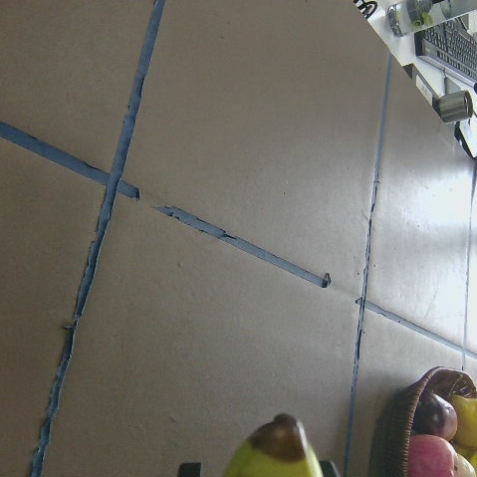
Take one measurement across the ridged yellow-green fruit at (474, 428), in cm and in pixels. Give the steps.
Physical size ≈ 7.0 cm
Endpoints: (474, 398), (474, 446)
Size in pixels = 446 - 398 = 48 px
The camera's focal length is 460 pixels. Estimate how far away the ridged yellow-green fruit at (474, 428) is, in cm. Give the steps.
Distance from the camera = focal length × physical size / size in pixels = 460 × 7.0 / 48 = 67.1 cm
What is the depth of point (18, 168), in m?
0.301
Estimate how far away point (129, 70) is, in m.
0.368
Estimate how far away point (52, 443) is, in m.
0.306
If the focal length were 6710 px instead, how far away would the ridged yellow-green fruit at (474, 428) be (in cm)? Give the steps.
Distance from the camera = focal length × physical size / size in pixels = 6710 × 7.0 / 48 = 978.5 cm
